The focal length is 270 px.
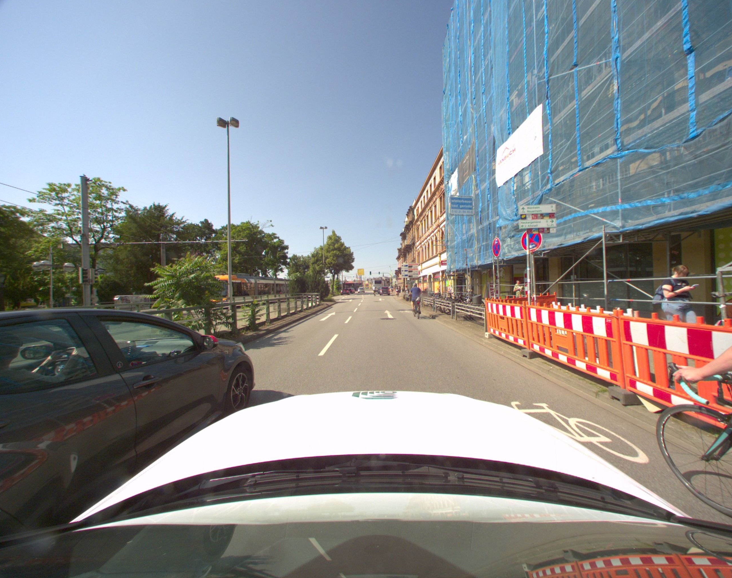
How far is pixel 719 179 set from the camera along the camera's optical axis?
4631mm

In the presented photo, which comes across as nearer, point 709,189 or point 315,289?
point 709,189

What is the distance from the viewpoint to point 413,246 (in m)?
53.9

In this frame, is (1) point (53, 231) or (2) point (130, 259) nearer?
(2) point (130, 259)

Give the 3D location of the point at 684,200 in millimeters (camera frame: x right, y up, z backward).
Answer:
(6099, 1673, -5128)

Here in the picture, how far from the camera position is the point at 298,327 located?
12053 millimetres

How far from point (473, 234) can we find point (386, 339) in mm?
10851

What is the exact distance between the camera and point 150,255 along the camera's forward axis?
29.8m

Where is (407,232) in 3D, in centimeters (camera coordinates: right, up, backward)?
(937, 1254, -6165)

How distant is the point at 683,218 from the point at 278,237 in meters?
55.4

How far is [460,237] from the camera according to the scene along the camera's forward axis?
1870cm

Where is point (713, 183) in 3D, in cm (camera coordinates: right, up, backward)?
(613, 184, -472)

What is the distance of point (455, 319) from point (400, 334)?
12.6ft

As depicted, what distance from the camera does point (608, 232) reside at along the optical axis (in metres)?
6.53

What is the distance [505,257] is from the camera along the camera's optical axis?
483 inches

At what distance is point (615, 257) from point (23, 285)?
55802 millimetres

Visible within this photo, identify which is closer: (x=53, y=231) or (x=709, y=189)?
(x=709, y=189)

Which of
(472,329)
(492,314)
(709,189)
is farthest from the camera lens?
(472,329)

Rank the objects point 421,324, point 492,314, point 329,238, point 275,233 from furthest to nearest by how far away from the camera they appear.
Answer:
point 329,238, point 275,233, point 421,324, point 492,314

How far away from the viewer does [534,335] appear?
5.41m

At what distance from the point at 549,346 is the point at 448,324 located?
6.15 metres

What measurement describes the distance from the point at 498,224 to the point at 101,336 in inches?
537

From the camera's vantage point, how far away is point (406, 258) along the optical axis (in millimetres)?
65950
